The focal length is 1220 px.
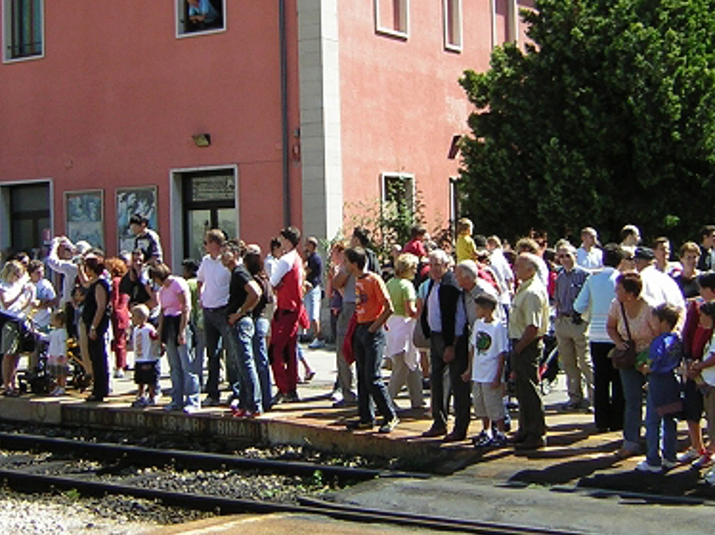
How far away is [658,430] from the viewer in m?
10.00

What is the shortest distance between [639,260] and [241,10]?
41.1ft

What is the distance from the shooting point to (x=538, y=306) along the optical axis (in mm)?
10888

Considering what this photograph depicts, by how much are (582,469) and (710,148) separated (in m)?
9.79

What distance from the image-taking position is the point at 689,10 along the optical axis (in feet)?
64.5

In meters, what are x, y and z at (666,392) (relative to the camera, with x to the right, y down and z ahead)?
(2.49, 1.01, 9.90)

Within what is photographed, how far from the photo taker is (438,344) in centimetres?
1149

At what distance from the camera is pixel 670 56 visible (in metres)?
18.8

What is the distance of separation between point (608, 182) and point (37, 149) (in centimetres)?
1177

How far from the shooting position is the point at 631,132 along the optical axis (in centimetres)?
1920

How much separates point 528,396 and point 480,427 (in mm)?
1193

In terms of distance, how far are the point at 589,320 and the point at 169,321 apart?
4701 millimetres

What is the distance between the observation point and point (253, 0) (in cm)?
2165

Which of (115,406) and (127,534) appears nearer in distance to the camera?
(127,534)

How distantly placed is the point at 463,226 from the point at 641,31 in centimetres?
631

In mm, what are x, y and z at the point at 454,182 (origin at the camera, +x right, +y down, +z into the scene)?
(1905, -1680, 24045)

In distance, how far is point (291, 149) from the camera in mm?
21191

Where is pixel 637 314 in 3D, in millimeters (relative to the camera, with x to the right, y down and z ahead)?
(2395, 399, 10482)

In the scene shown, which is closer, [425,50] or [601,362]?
[601,362]

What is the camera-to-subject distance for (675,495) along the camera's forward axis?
948cm

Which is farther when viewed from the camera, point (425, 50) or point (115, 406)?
point (425, 50)

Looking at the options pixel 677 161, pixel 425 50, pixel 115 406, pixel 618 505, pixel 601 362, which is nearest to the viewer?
pixel 618 505

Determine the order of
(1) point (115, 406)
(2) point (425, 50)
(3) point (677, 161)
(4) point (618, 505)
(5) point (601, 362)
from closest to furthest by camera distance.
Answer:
(4) point (618, 505) < (5) point (601, 362) < (1) point (115, 406) < (3) point (677, 161) < (2) point (425, 50)
